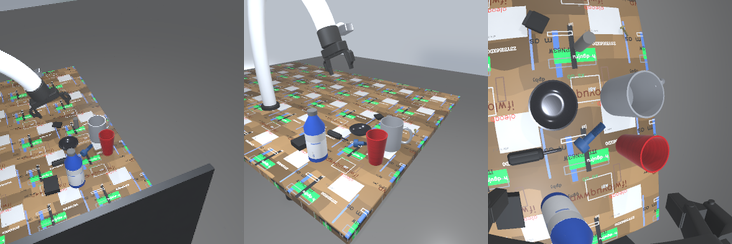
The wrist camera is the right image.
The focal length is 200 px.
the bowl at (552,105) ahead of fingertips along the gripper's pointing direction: 25.4 centimetres.
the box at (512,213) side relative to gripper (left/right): Left.
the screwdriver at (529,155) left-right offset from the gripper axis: Left: 10.6 centimetres.
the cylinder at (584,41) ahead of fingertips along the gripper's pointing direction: 22.9 centimetres.
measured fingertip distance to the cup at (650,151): 29.3 centimetres.
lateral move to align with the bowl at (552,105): Left: 6.8 centimetres.
